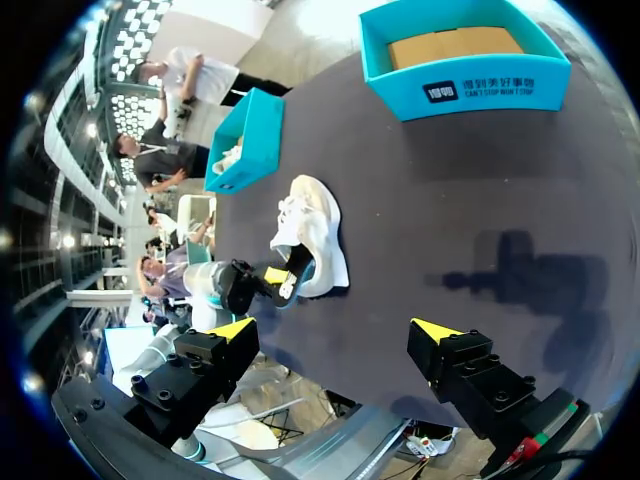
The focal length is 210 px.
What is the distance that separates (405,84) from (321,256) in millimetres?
351

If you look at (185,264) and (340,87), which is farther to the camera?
(185,264)

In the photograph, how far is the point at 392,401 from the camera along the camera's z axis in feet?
1.205

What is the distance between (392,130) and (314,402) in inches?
85.45

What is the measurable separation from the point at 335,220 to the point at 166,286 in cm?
182.6

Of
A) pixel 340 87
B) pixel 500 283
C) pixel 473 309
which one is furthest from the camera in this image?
pixel 340 87

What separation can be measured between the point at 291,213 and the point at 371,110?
307 mm

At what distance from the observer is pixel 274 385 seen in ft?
6.653

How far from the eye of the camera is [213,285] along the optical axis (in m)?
0.438

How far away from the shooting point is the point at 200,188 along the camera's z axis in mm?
3954

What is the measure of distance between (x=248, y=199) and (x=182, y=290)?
4.623 feet

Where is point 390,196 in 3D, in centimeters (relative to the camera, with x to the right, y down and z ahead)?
(11.0, -9.6, 39.4)

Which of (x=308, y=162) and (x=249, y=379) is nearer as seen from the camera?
(x=308, y=162)

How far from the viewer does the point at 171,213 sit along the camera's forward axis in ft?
21.892

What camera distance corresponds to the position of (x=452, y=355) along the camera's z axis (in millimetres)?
63

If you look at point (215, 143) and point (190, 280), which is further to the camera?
point (215, 143)

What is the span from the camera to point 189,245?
1316mm

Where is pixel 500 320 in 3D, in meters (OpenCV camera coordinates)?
(0.279, 0.125, 0.254)

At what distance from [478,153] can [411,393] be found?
0.487 metres

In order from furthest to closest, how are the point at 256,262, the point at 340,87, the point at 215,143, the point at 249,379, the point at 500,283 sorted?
the point at 249,379 → the point at 215,143 → the point at 256,262 → the point at 340,87 → the point at 500,283

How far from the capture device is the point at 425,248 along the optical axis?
349mm

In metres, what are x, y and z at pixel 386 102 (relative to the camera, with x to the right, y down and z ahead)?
(0.096, -0.262, 0.311)

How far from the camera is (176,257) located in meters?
1.613
